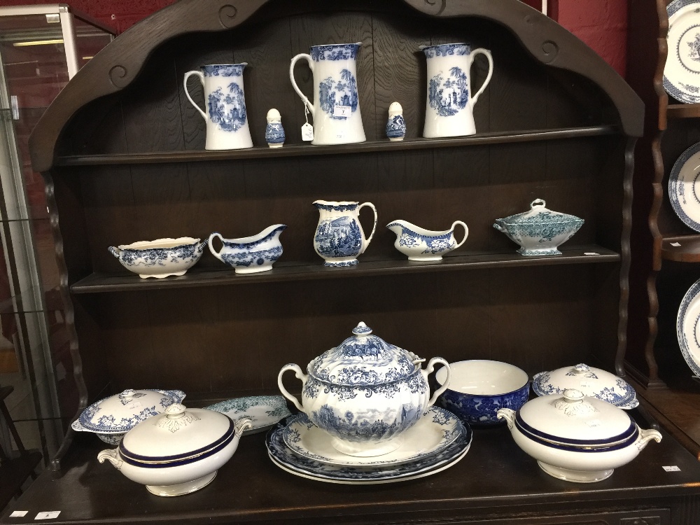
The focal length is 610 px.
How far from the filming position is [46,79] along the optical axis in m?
1.70

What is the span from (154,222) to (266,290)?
0.35 metres

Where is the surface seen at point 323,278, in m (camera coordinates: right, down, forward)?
(-0.07, 0.04, 1.52)

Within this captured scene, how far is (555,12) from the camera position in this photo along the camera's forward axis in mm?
1764

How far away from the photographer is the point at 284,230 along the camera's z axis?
1542 mm

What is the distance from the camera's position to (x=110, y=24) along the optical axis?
1.86 metres

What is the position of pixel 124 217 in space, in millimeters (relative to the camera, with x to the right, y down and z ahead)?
(-592, -119, 1611)

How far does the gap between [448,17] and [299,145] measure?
0.45 metres

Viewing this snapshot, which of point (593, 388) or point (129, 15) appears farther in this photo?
point (129, 15)

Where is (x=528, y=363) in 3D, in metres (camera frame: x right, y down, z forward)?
(0.50, 0.29, 1.73)

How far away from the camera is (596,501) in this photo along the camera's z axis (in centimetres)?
123

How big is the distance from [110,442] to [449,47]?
1218 mm

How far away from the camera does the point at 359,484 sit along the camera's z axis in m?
1.28

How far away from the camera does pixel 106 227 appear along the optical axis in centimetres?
161

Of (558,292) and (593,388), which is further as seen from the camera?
(558,292)

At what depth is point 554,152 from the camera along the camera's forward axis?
1.60 m

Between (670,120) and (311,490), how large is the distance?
1294 mm

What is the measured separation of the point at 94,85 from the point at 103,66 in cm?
5

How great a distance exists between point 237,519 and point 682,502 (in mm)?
891

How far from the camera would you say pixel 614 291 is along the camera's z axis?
1.54 metres

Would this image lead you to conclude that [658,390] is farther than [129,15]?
No
